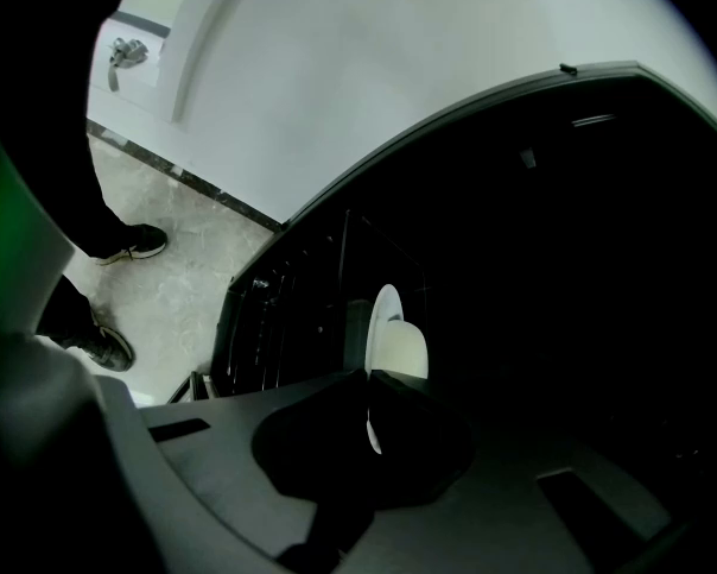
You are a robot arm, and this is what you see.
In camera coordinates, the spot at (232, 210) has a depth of 65.0 centimeters.
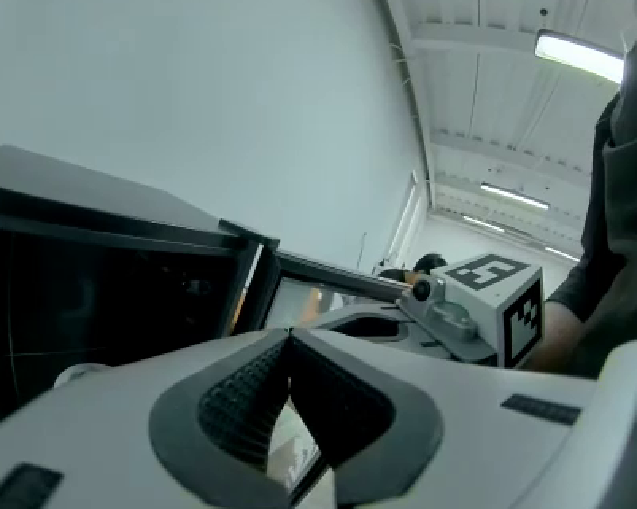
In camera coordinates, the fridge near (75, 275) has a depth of 34.0 centimeters.
